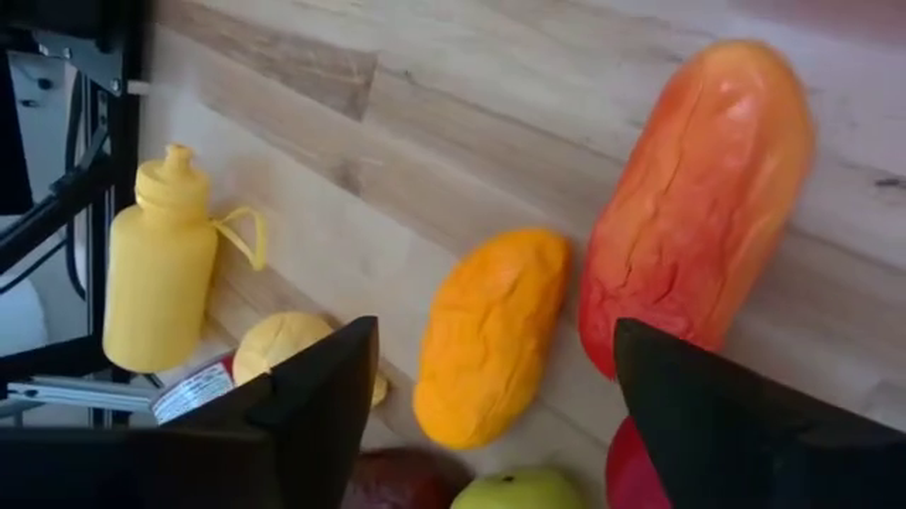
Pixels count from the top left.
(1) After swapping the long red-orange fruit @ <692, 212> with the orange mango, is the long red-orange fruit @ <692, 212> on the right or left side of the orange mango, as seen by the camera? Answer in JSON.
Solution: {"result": "left"}
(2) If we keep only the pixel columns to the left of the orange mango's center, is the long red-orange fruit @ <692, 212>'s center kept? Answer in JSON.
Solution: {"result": "no"}
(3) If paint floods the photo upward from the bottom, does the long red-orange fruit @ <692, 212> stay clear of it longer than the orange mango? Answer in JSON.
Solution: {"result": "yes"}
